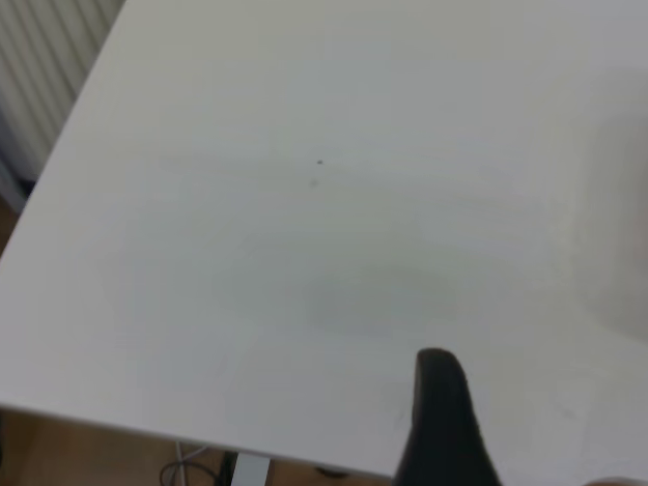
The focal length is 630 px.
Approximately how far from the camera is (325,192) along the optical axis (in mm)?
496

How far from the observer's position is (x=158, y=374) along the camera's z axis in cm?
41.9

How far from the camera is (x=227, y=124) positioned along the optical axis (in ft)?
1.752

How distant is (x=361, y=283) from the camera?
0.455m

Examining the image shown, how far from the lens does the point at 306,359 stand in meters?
0.424

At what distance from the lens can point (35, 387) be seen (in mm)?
415

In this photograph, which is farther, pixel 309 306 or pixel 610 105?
pixel 610 105

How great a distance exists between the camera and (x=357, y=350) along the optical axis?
0.428 meters

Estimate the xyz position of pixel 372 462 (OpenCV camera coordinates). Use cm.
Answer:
(3.0, 13.5, 39.0)

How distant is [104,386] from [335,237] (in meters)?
0.189

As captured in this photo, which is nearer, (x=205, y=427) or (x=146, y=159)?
(x=205, y=427)

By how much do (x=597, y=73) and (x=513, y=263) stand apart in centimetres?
21.8

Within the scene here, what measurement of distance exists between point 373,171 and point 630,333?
0.219 metres

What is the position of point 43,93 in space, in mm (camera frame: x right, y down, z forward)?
(-434, -231, 1001)

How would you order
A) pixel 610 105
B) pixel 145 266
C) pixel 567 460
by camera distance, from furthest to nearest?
pixel 610 105 > pixel 145 266 > pixel 567 460

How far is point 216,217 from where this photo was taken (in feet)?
1.590

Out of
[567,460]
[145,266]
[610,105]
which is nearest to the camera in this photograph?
[567,460]

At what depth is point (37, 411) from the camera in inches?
16.03

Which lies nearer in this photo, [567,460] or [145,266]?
[567,460]

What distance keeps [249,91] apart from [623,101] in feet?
1.049

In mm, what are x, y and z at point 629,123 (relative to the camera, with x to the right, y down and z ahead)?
(254, -99, 530)

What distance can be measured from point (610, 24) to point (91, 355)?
53.0 cm

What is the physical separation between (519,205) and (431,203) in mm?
67
